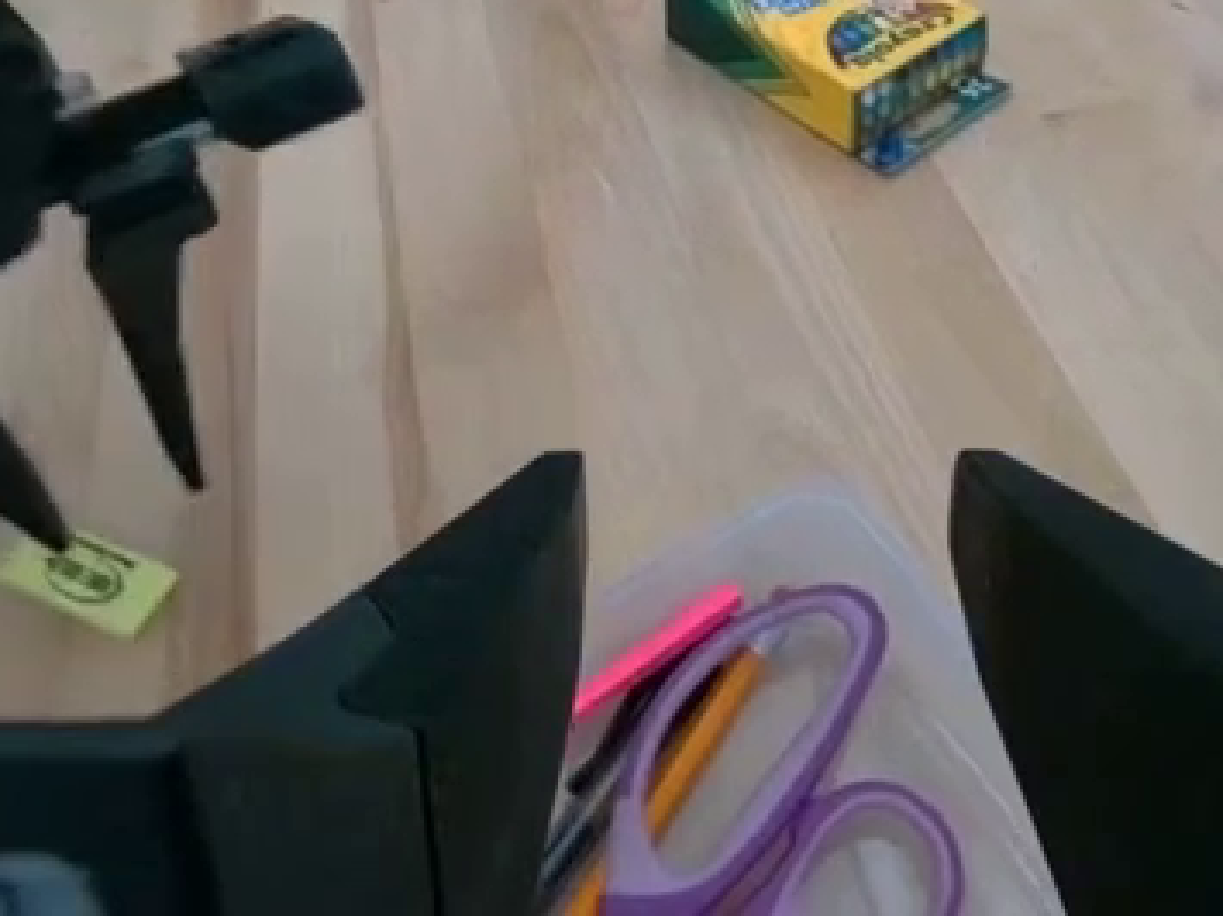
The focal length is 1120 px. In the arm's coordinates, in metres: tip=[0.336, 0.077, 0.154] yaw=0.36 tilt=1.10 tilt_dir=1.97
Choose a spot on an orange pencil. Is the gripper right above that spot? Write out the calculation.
Orange pencil: at (690, 755)
Spot straight below the gripper: below the picture
Offset right in the picture ≈ -0.014 m
Offset up in the picture ≈ 0.033 m
Picture right, in the arm's axes = (cos(yaw), sin(yaw)) = (cos(0.36), sin(0.36)) = (0.936, 0.352)
Picture up, in the arm's axes = (-sin(yaw), cos(yaw)) = (-0.352, 0.936)
Move = offset right * picture right + offset up * picture up = -0.014 * (0.936, 0.352) + 0.033 * (-0.352, 0.936) = (-0.025, 0.026) m
Goal = tip + move = (0.336, 0.077) + (-0.025, 0.026) = (0.311, 0.103) m
Length of the move = sqrt((-0.025)^2 + 0.026^2) = 0.036 m
Lined up (within 0.02 m)? 0.036 >= 0.02, so no
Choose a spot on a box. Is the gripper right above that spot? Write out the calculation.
Box: at (849, 39)
Spot straight below the gripper: below the picture
Offset right in the picture ≈ 0.044 m
Offset up in the picture ≈ 0.273 m
Picture right, in the arm's axes = (cos(yaw), sin(yaw)) = (cos(0.36), sin(0.36)) = (0.936, 0.352)
Picture up, in the arm's axes = (-sin(yaw), cos(yaw)) = (-0.352, 0.936)
Move = offset right * picture right + offset up * picture up = 0.044 * (0.936, 0.352) + 0.273 * (-0.352, 0.936) = (-0.055, 0.271) m
Goal = tip + move = (0.336, 0.077) + (-0.055, 0.271) = (0.281, 0.348) m
Length of the move = sqrt((-0.055)^2 + 0.271^2) = 0.277 m
Lined up (within 0.02 m)? 0.277 >= 0.02, so no
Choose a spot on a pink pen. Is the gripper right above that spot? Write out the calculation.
Pink pen: at (704, 618)
Spot straight below the gripper: below the picture
Offset right in the picture ≈ -0.011 m
Offset up in the picture ≈ 0.062 m
Picture right, in the arm's axes = (cos(yaw), sin(yaw)) = (cos(0.36), sin(0.36)) = (0.936, 0.352)
Picture up, in the arm's axes = (-sin(yaw), cos(yaw)) = (-0.352, 0.936)
Move = offset right * picture right + offset up * picture up = -0.011 * (0.936, 0.352) + 0.062 * (-0.352, 0.936) = (-0.032, 0.054) m
Goal = tip + move = (0.336, 0.077) + (-0.032, 0.054) = (0.304, 0.131) m
Length of the move = sqrt((-0.032)^2 + 0.054^2) = 0.063 m
Lined up (within 0.02 m)? 0.063 >= 0.02, so no
